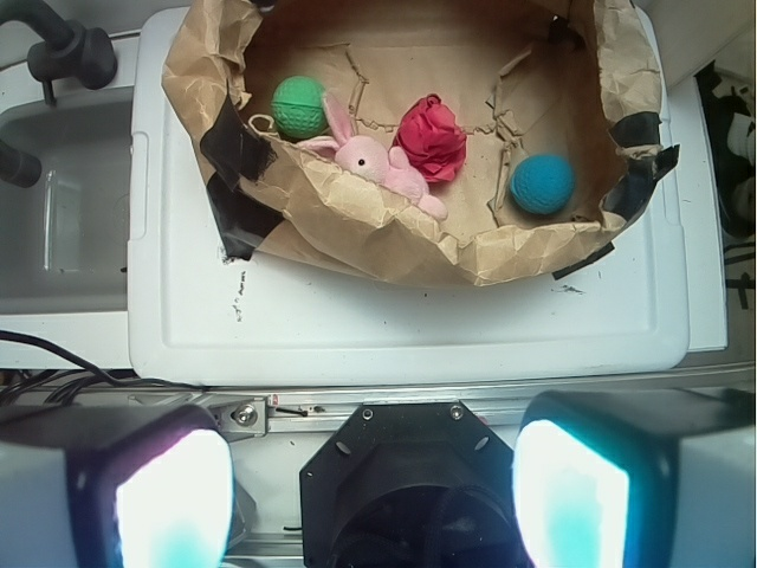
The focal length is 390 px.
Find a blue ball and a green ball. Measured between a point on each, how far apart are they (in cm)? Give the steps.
Blue ball: at (544, 185), depth ≈ 25.5 cm
Green ball: at (301, 107), depth ≈ 26.0 cm
Difference in the image plane ≈ 17.1 cm
Depth difference = 26.0 - 25.5 = 0.5 cm
Total distance = √(difference in the image plane² + depth difference²) = √(17.1² + 0.5²) = 17.1 cm
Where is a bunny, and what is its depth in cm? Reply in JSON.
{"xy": [375, 159], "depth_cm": 24.9}
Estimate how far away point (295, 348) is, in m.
0.29
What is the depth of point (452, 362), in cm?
28.0
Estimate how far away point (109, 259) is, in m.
0.33
